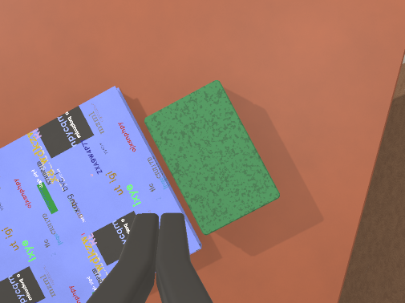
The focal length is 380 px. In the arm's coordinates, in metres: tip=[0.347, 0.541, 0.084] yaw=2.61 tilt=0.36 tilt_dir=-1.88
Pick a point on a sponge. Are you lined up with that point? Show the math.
Sponge: at (212, 157)
Going straight down, the gripper lands at: (193, 172)
Error right in the picture ≈ 0.014 m
Error up in the picture ≈ 0.013 m
Picture right, in the arm's axes = (cos(yaw), sin(yaw)) = (cos(2.61), sin(2.61)) = (-0.862, 0.507)
Picture up, in the arm's axes = (-sin(yaw), cos(yaw)) = (-0.507, -0.862)
Move = error right × picture right + error up × picture up = 0.014 × (-0.862, 0.507) + 0.013 × (-0.507, -0.862) = (-0.019, -0.004) m
New position = tip + move = (0.347, 0.541) + (-0.019, -0.004) = (0.328, 0.537) m
Distance to move = √((-0.019)² + (-0.004)²) = 0.019 m
Lined up (within 0.02 m)? 0.019 < 0.02, so yes
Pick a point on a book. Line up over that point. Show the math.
Book: at (49, 215)
Going straight down, the gripper lands at: (193, 172)
Error right in the picture ≈ -0.124 m
Error up in the picture ≈ -0.037 m
Picture right, in the arm's axes = (cos(yaw), sin(yaw)) = (cos(2.61), sin(2.61)) = (-0.862, 0.507)
Picture up, in the arm's axes = (-sin(yaw), cos(yaw)) = (-0.507, -0.862)
Move = error right × picture right + error up × picture up = -0.124 × (-0.862, 0.507) + (-0.037) × (-0.507, -0.862) = (0.126, -0.031) m
New position = tip + move = (0.347, 0.541) + (0.126, -0.031) = (0.473, 0.510) m
Distance to move = √(0.126² + (-0.031)²) = 0.130 m
Already lined up (within 0.02 m)? 0.130 ≥ 0.02, so no
